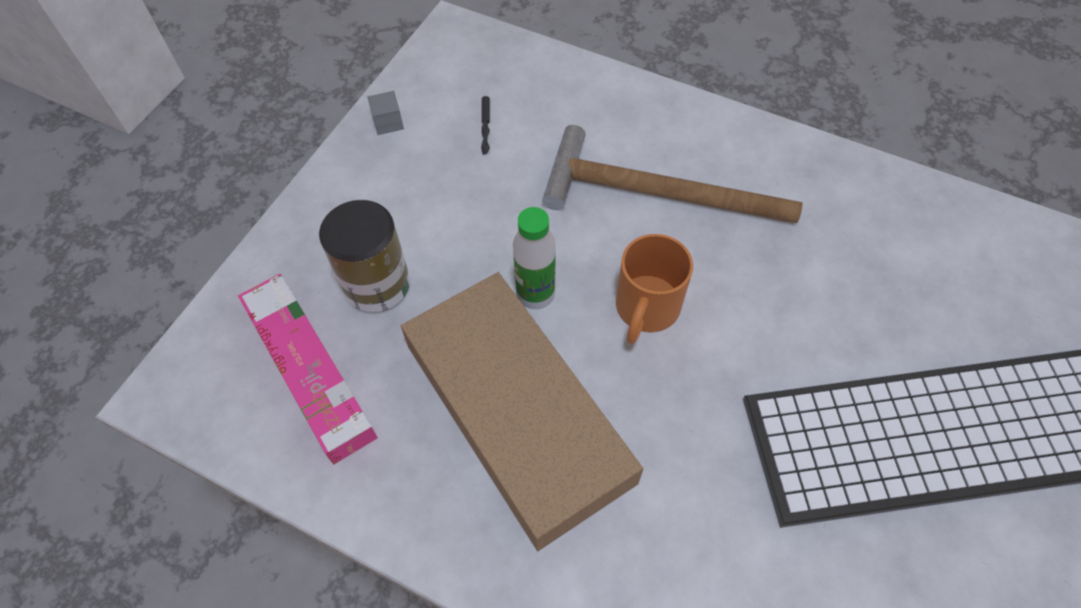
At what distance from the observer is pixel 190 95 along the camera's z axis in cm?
192.1

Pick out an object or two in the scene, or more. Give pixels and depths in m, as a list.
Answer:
- keyboard (920, 437): 0.752 m
- bottle (535, 259): 0.761 m

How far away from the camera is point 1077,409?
76.5cm

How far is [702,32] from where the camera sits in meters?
2.011

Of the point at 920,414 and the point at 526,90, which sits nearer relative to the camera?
the point at 920,414

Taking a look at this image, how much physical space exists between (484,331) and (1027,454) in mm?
532

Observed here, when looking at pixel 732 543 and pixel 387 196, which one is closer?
pixel 732 543

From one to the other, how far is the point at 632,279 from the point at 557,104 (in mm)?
275

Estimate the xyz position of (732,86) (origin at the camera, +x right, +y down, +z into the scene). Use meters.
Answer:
(0.471, -0.533, 1.916)

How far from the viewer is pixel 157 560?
1.371 meters

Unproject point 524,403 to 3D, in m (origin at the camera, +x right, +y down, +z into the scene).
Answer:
(-0.015, 0.094, 0.737)

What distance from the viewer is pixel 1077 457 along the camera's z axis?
0.744m

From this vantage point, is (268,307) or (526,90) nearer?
(268,307)

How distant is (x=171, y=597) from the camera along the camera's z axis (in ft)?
4.395

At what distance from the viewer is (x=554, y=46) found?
104.5cm

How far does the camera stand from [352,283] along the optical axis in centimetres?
79.1

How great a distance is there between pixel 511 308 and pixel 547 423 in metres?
0.128

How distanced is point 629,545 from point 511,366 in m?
0.199
